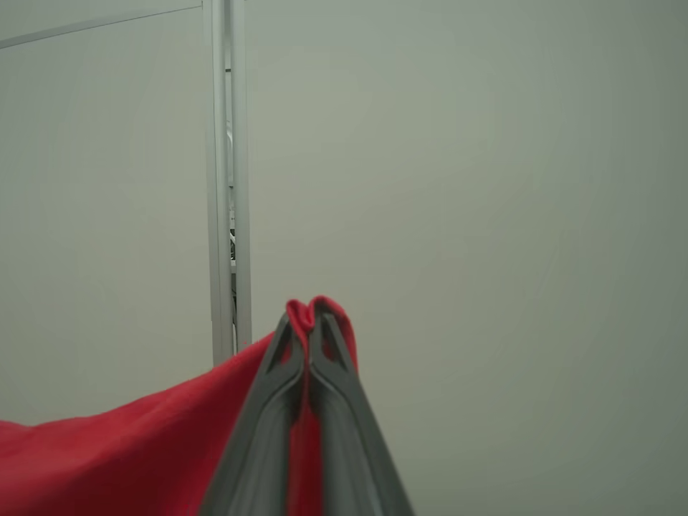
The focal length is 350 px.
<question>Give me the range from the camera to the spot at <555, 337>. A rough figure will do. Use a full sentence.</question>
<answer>The picture puts the spot at <555, 337> at a depth of 582 mm.</answer>
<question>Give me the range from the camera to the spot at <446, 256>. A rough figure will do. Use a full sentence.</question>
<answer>The picture puts the spot at <446, 256> at a depth of 605 mm.</answer>
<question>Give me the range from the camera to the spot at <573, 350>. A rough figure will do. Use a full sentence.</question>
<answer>The picture puts the spot at <573, 350> at a depth of 578 mm.</answer>
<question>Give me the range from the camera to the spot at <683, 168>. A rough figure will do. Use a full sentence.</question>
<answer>The picture puts the spot at <683, 168> at a depth of 573 mm.</answer>
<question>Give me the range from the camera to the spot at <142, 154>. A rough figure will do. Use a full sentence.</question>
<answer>The picture puts the spot at <142, 154> at a depth of 652 mm.</answer>
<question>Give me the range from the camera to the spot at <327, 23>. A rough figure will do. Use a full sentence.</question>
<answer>The picture puts the spot at <327, 23> at a depth of 639 mm.</answer>
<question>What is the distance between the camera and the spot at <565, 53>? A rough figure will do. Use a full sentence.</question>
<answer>Relative to the camera, the spot at <565, 53> sits at a depth of 597 mm.</answer>
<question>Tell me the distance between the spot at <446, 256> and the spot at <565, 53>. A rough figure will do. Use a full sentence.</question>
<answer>The distance of the spot at <446, 256> from the spot at <565, 53> is about 357 mm.</answer>
